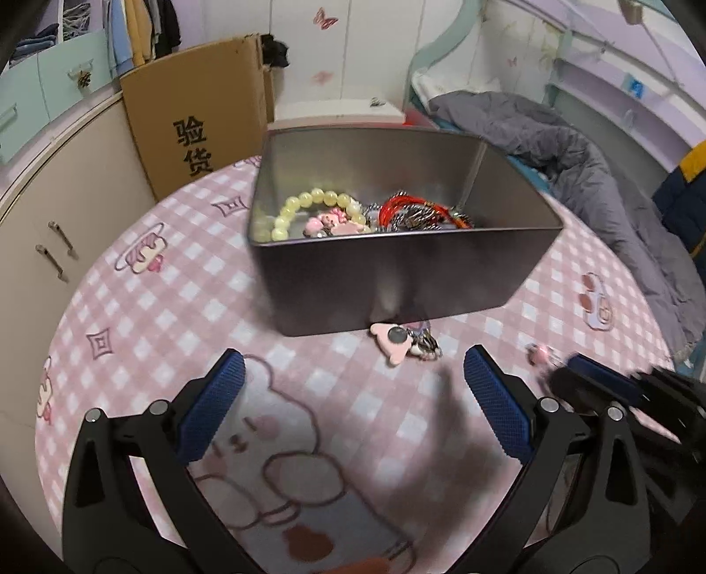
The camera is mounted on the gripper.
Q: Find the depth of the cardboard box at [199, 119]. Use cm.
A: about 64.1 cm
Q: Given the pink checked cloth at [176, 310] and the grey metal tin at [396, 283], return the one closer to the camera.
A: the grey metal tin
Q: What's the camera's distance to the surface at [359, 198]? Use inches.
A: about 7.4 in
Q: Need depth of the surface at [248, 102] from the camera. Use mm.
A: about 658 mm
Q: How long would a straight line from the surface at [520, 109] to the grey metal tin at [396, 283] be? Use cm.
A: about 154.6 cm
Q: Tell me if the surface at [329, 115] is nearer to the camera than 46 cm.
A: no
